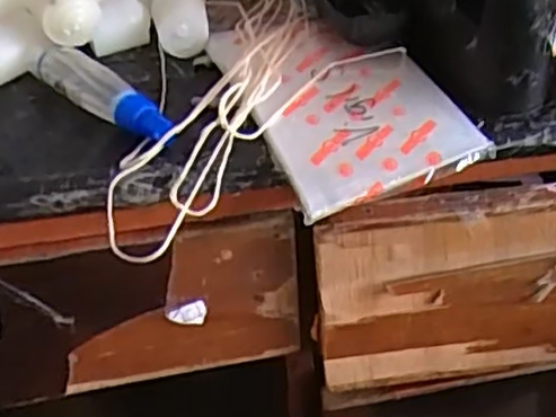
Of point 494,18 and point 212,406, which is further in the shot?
point 212,406

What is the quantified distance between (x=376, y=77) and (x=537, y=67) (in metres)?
0.101

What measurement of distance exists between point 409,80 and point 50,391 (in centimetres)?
30.0

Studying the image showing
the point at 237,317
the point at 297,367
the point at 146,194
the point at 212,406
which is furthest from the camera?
the point at 212,406

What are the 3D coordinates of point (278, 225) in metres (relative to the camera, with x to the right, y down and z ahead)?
(0.000, 0.010, 0.450)

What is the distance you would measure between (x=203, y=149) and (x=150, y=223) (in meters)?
0.055

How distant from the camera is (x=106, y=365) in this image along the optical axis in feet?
1.583

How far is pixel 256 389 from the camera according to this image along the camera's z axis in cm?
107.7

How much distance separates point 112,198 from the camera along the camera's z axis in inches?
16.91

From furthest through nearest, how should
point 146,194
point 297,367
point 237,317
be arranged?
1. point 297,367
2. point 237,317
3. point 146,194

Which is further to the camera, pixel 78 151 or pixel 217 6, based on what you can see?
pixel 217 6

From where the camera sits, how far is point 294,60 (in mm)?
486

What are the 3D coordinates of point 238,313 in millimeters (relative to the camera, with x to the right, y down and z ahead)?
(-24, 67, 479)

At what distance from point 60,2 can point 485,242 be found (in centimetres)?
30.6

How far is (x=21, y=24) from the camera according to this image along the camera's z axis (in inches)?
19.86

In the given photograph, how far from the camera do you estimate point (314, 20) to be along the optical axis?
0.532 m

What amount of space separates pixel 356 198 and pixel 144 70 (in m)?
0.194

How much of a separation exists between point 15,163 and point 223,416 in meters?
0.733

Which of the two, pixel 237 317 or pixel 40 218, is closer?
pixel 40 218

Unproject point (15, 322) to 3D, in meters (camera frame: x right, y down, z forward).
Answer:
(-0.153, 0.066, 0.453)

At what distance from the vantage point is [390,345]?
0.483 m

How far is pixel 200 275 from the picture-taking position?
460mm

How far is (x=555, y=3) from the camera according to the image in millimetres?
415
